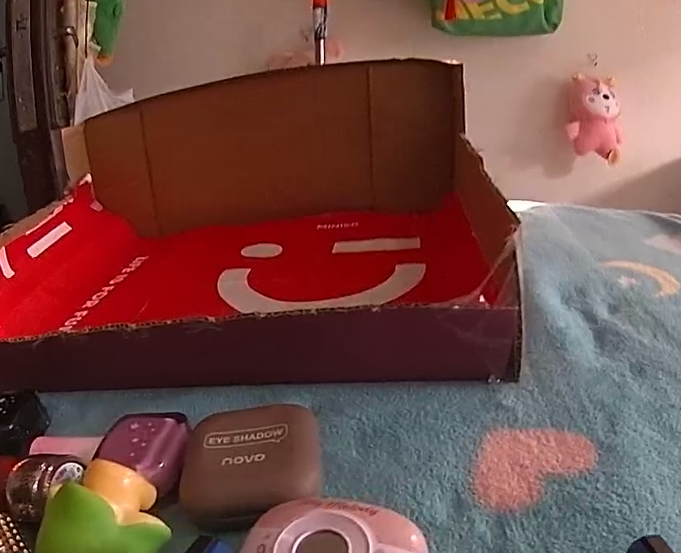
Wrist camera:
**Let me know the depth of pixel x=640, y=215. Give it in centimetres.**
45.4 cm

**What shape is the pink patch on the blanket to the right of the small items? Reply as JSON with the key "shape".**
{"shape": "heart"}

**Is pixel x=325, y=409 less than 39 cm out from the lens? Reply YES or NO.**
YES

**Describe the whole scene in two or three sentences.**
An open cardboard box with printing inside sits on a soft, patterned blanket. A group of small items, including an eye shadow case, lies in front of it. Behind it is a pale wall with a plush toy hanging on it.

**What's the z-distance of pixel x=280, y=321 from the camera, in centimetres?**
18.9 cm

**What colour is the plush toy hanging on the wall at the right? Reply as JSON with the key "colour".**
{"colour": "pink"}

